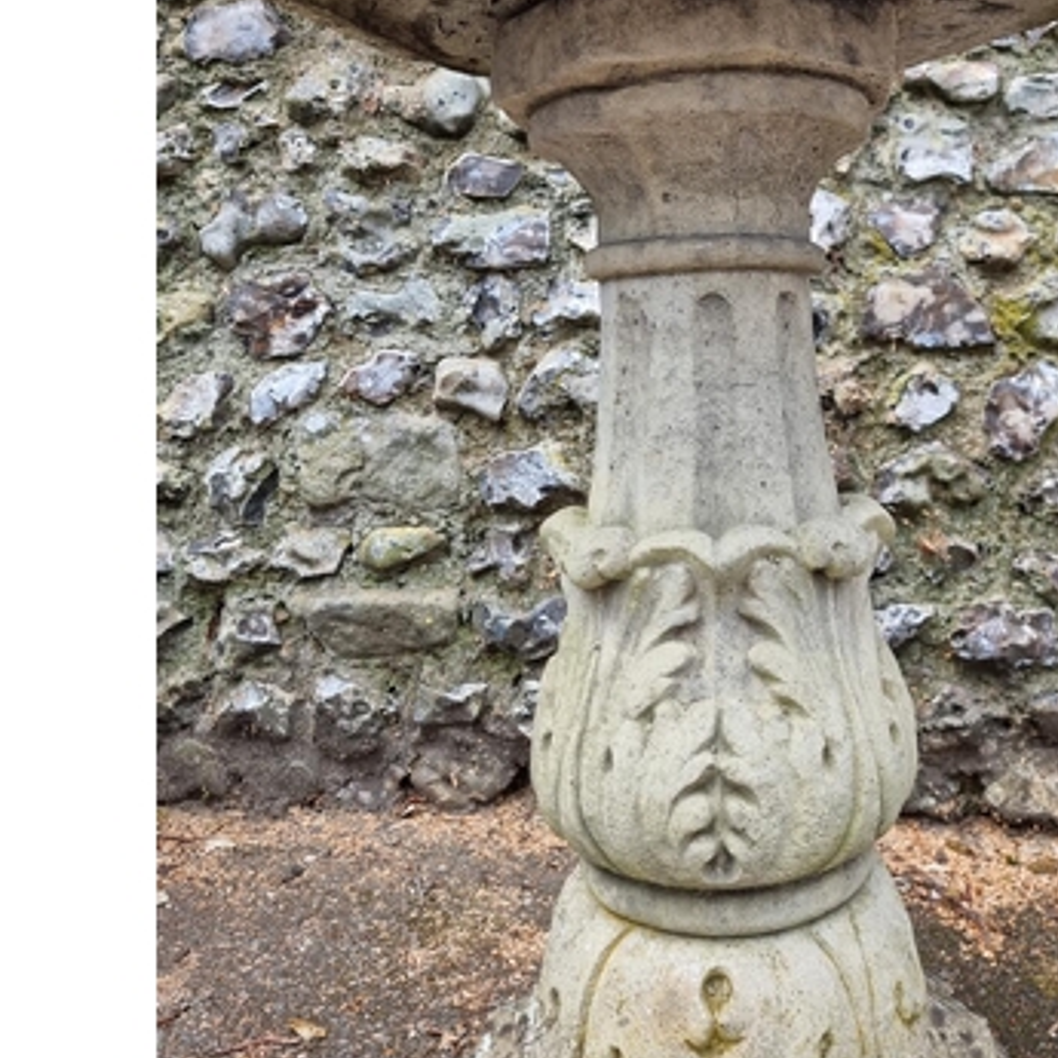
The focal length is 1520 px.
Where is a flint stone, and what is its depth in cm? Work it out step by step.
Position in the image: (384, 464)
Opposite edges: (299, 467), (458, 464)
Span in the image = √((458 - 299)² + (467 - 464)²) = 159 px
Real span ≈ 17.0 cm
Distance from the camera = focal length · real span / span in the image = 1520 · 17.0 / 159 = 162.5 cm
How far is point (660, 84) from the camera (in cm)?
99.8
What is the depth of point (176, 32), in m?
1.685
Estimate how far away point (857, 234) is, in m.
1.613
